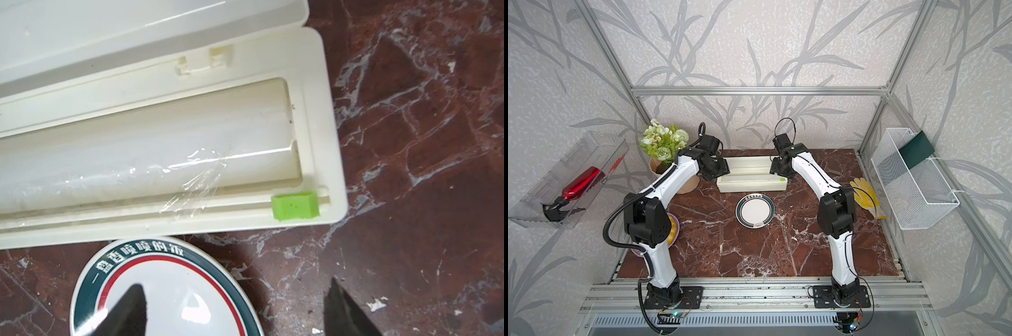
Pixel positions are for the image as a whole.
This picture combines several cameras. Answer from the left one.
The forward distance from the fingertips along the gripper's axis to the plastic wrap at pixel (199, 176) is 3.0 inches.
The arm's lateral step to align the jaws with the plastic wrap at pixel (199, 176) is 0.8 inches left.
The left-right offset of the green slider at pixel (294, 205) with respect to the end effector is 1.1 inches right.
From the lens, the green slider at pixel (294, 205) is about 5.7 inches away.
